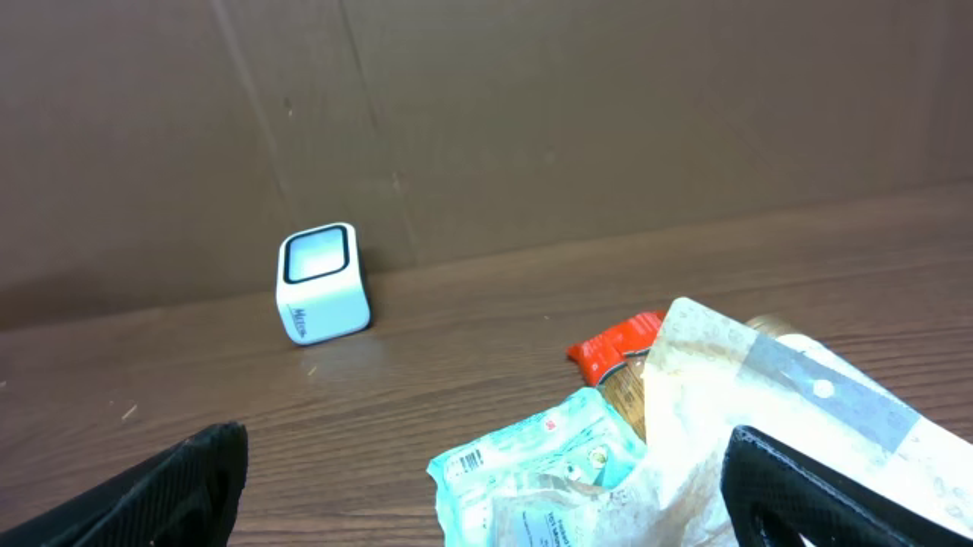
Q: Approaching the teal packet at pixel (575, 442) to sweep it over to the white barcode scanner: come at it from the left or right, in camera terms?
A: Right
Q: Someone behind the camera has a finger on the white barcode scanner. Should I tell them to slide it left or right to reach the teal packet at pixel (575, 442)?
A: Right
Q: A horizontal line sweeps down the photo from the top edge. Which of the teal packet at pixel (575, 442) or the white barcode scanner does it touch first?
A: The white barcode scanner
